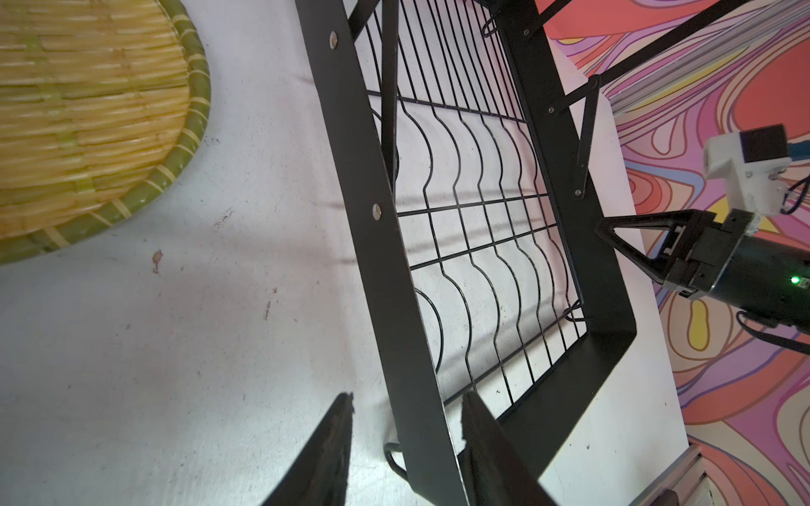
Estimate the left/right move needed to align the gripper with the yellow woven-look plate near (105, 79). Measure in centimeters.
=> Should be 14.3cm left.
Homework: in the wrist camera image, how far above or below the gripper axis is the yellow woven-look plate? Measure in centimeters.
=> You need 9.4cm up.
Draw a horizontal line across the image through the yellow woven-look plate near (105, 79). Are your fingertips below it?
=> Yes.
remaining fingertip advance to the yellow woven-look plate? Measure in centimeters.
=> 9.6cm or so.
